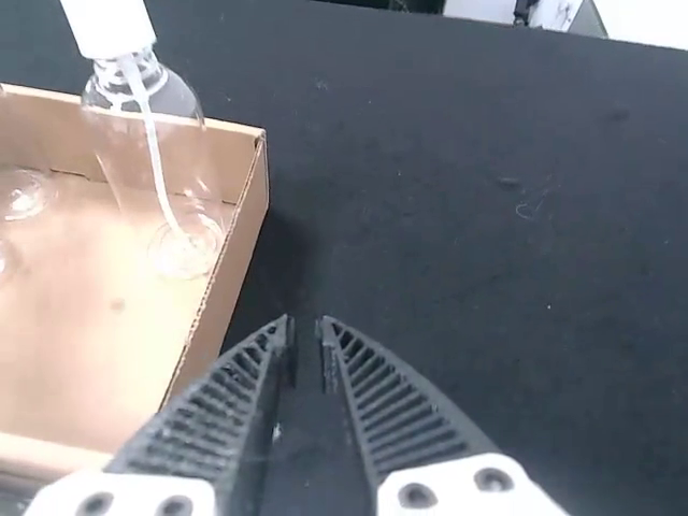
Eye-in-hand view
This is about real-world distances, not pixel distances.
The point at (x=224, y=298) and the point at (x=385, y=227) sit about 11.7 cm from each other.
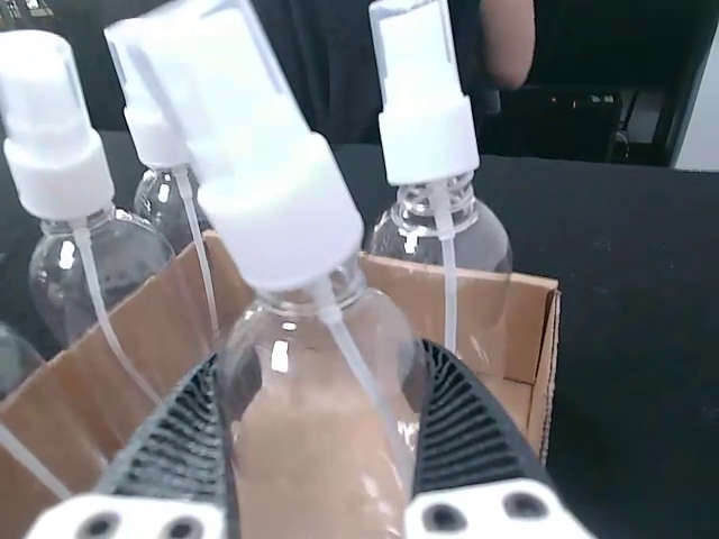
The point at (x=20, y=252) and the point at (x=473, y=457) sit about 34.8 cm from each other.
